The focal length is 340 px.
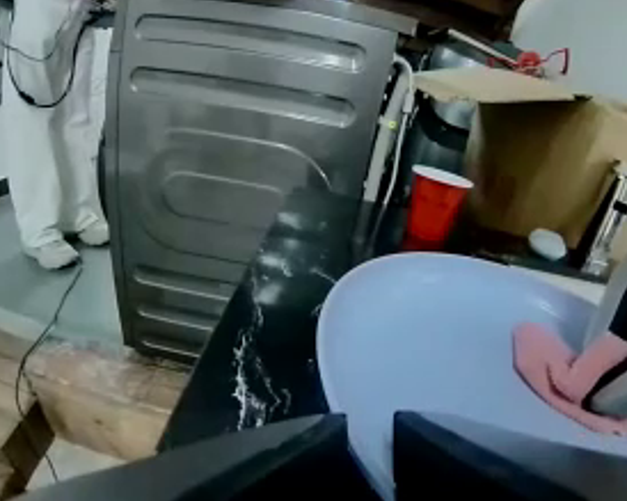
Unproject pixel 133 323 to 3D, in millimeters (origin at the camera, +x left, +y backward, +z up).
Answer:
(444, -817, -178)

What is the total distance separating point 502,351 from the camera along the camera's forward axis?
0.653ft

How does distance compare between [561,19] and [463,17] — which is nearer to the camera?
[561,19]

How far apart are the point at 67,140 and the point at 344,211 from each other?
1.301 meters

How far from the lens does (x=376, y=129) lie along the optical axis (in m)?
0.581

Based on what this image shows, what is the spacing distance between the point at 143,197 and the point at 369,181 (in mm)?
442

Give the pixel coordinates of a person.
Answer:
(69, 53)

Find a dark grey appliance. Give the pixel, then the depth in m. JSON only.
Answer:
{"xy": [241, 154], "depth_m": 0.612}

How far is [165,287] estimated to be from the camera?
2.473ft

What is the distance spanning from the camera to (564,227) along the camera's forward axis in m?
0.503

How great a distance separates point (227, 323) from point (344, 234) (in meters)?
0.195

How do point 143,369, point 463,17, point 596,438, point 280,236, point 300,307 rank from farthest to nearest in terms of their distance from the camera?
1. point 463,17
2. point 143,369
3. point 280,236
4. point 300,307
5. point 596,438

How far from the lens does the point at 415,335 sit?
0.190m

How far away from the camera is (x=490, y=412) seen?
5.74 inches

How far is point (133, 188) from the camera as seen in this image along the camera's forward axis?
0.655 metres

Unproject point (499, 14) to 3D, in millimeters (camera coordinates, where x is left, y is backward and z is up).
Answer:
(-1124, -1723, 1507)

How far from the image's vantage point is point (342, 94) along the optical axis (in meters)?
0.557

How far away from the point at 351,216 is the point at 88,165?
1.350 metres

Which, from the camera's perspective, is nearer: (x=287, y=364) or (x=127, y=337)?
(x=287, y=364)
